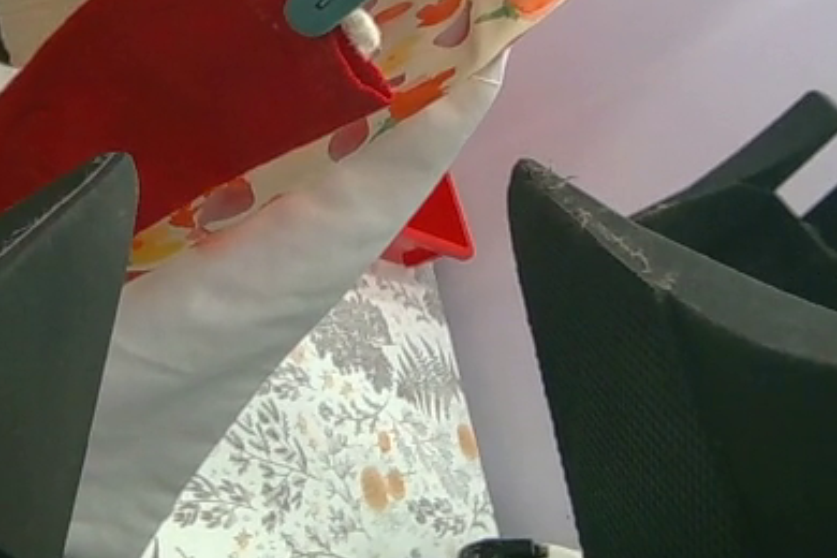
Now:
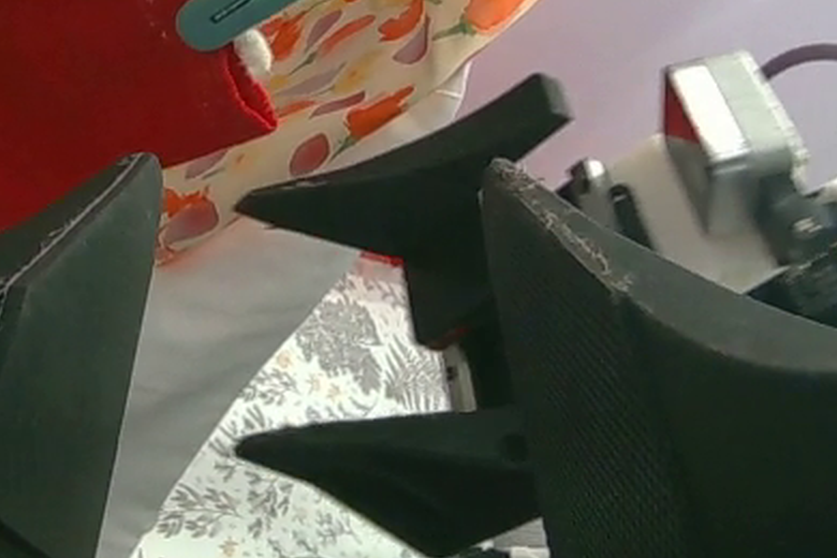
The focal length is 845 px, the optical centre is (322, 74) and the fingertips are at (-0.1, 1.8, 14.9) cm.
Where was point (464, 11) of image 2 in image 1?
out of view
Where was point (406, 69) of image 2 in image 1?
[447, 53]
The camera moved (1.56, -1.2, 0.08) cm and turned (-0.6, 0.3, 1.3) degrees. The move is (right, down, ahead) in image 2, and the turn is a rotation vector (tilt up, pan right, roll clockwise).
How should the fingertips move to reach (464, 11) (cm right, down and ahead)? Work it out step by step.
Same point in image 1: out of view, so can't triangulate
Estimated depth ≈ 34.8 cm
Right of the camera = (x − centre x) × depth / focal length = (464 − 322) × 34.8 / 845 = 5.8 cm
Down from the camera = (y − centre y) × depth / focal length = (11 − 74) × 34.8 / 845 = -2.6 cm
Offset = (right, down, depth) − fingertips = (5.8, -2.6, 34.8) − (-0.1, 1.8, 14.9) = (5.9, -4.4, 19.9) cm
Between the fingers? no
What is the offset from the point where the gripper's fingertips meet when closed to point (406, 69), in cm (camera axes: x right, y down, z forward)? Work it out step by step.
Same point in image 1: (447, 53)
Lens distortion: small
Corrected for the turn = (447, 53) rotated by (0.6, -0.3, -1.3) degrees = (442, 41)
Shift in x = 442 − 406 = 36 px
Pixels from centre = 442 − 322 = 120 px
Depth = (focal length × move right − pixels from centre × move ahead) / shift = (845 × 1.56 − 120 × 0.08) / 36 = (1318.2 − 9.6) / 36 = 1308.6 / 36 = 36.3 cm
Right of the camera = (x − centre x) × depth / focal length = (406 − 322) × 36.3 / 845 = 3.6 cm
Down from the camera = (y − centre y) × depth / focal length = (69 − 74) × 36.3 / 845 = -0.2 cm
Offset = (right, down, depth) − fingertips = (3.6, -0.2, 36.3) − (-0.1, 1.8, 14.9) = (3.7, -2.0, 21.4) cm
Between the fingers? no
